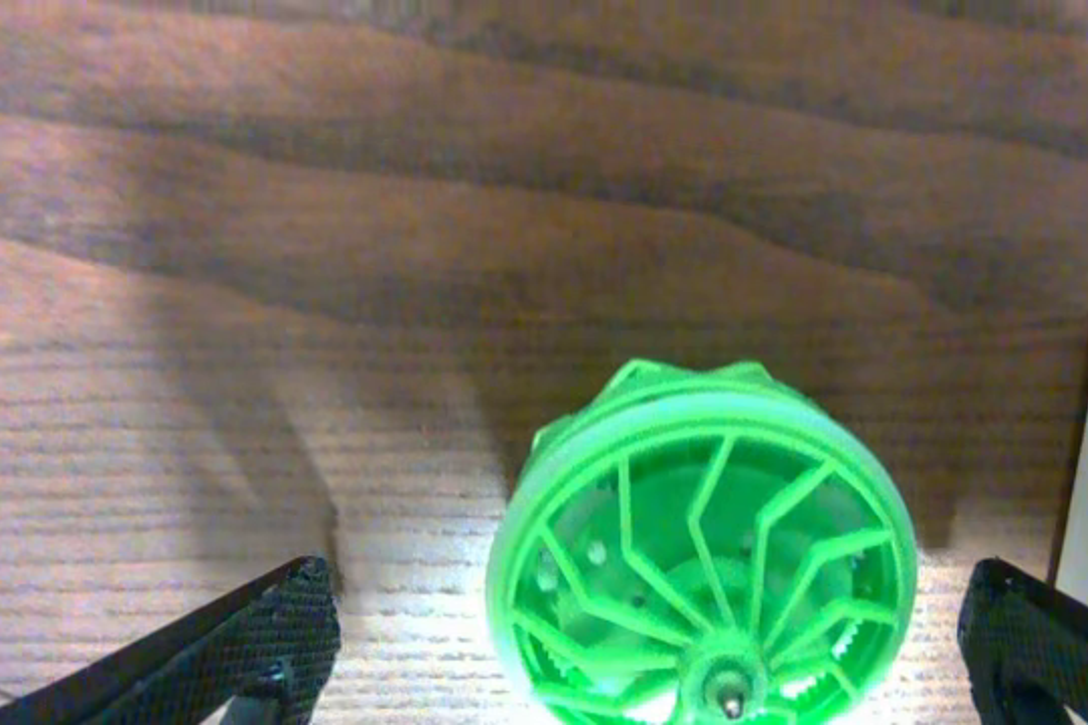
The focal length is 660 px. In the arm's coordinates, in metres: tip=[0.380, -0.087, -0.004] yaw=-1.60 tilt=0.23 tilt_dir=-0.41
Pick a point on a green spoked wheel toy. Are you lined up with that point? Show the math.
Green spoked wheel toy: pixel (706, 544)
Spot straight below the gripper: (633, 595)
Gap right in the picture ≈ 0.008 m
Gap up in the picture ≈ 0.015 m
Picture right, in the arm's axes = (cos(yaw), sin(yaw)) = (cos(-1.60), sin(-1.60)) = (-0.029, -1.000)
Picture up, in the arm's axes = (-sin(yaw), cos(yaw)) = (1.000, -0.029)
Move = gap right * picture right + gap up * picture up = 0.008 * (-0.029, -1.000) + 0.015 * (1.000, -0.029) = (0.015, -0.008) m
New position = tip + move = (0.380, -0.087) + (0.015, -0.008) = (0.395, -0.095) m
Length of the move = sqrt(0.015^2 + (-0.008)^2) = 0.017 m
Lined up (within 0.02 m)? 0.017 < 0.02, so yes
